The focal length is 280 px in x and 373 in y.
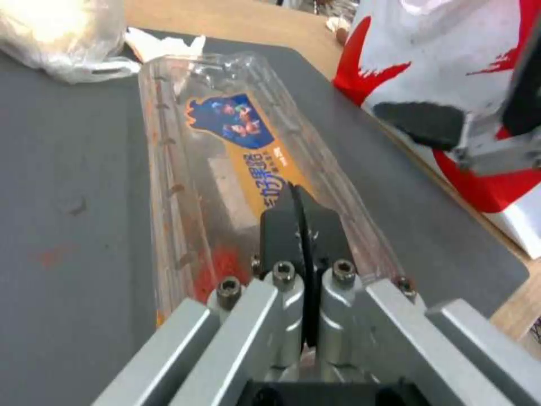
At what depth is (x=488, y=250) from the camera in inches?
9.65

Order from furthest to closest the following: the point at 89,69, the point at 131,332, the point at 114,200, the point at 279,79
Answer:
the point at 279,79, the point at 89,69, the point at 114,200, the point at 131,332

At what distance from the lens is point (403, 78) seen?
0.304 metres

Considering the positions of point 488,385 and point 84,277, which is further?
point 84,277

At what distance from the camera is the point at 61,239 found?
0.137 metres

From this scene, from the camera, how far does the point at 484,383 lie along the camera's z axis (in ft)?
0.197

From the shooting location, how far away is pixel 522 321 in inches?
7.99

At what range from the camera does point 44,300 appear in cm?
11.8

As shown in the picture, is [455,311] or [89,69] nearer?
[455,311]

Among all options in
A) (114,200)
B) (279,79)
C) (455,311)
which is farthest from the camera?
(279,79)

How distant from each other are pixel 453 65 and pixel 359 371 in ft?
0.840

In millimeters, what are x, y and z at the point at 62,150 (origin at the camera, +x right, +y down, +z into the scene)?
(-132, -26, 173)

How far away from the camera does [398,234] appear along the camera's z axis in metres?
0.220

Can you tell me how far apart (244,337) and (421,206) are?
241 millimetres

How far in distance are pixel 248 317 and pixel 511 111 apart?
163mm

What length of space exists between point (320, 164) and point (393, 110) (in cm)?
7.7

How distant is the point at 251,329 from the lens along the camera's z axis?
0.245ft

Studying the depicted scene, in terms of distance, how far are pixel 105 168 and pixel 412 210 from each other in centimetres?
24.8

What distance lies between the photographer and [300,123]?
0.295 metres

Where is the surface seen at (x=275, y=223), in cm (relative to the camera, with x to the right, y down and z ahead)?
(0.3, 0.6, 11.9)

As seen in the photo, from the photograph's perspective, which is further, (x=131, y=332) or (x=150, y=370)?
(x=131, y=332)

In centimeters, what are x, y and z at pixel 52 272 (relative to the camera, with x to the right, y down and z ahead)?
(-10.1, 2.4, 12.6)

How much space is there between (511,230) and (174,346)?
32.1cm
